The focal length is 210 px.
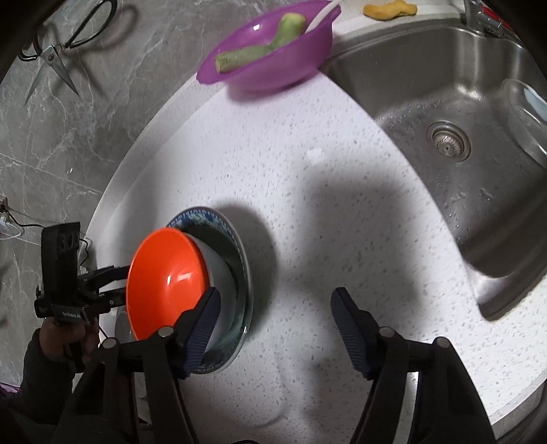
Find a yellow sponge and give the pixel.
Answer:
(390,8)

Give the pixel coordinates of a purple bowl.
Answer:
(269, 57)

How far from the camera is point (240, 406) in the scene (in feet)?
0.514

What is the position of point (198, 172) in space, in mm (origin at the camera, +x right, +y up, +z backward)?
(-106, 87, -268)

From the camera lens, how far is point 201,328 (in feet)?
0.267

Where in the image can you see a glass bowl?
(527, 113)

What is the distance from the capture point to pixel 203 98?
0.313 m

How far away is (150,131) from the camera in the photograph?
33.2 centimetres

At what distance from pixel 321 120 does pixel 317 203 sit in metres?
0.091

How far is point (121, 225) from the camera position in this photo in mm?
409

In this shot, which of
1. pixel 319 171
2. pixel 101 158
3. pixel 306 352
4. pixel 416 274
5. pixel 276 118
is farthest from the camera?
pixel 101 158

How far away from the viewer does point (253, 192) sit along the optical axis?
0.676ft

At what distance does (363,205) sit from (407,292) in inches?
2.82

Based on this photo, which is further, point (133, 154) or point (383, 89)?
point (133, 154)

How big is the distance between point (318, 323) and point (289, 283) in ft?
0.131

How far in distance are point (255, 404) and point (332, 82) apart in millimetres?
349

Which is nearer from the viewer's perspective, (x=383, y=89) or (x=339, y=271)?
(x=339, y=271)

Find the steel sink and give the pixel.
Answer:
(461, 204)

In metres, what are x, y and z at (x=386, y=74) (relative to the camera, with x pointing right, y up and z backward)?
(0.207, 0.297, -0.260)

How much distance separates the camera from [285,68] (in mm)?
166

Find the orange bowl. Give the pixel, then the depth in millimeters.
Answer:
(164, 279), 183 millimeters

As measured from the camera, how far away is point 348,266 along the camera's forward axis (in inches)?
5.65
